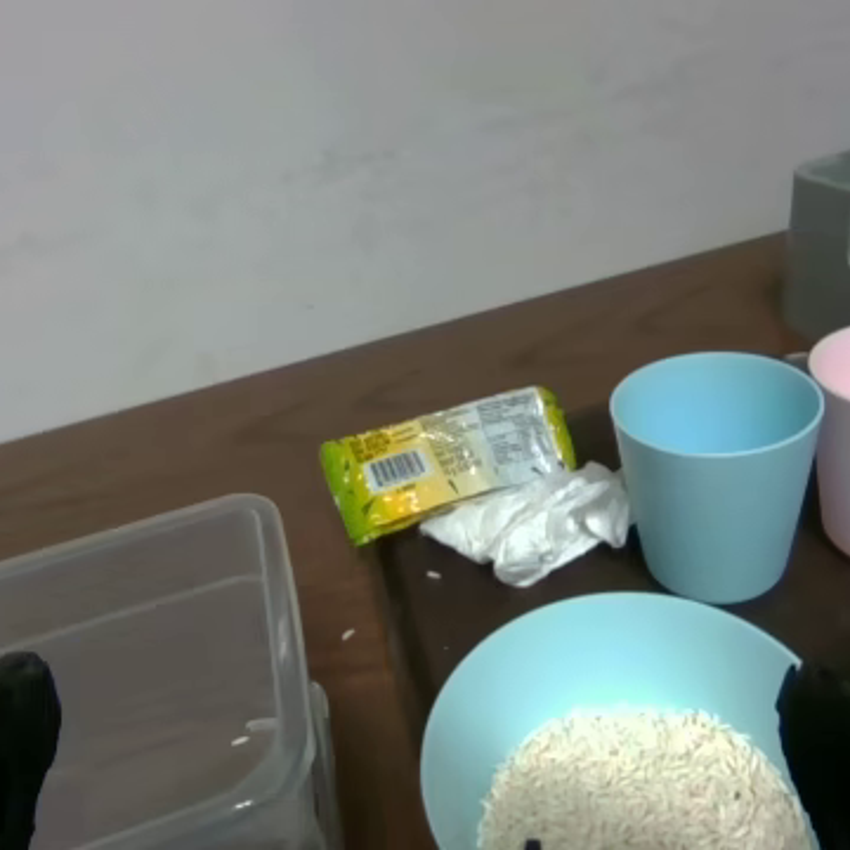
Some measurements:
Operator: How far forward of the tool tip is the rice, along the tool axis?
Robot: 9.7 cm ahead.
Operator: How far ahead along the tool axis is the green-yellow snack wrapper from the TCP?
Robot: The green-yellow snack wrapper: 27.8 cm.
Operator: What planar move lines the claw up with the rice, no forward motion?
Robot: 6.6 cm to the right and 13.3 cm down, then it's aligned.
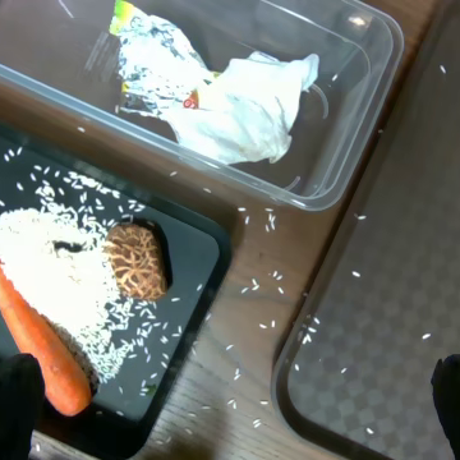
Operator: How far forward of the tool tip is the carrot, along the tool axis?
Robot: 17.3 cm ahead.
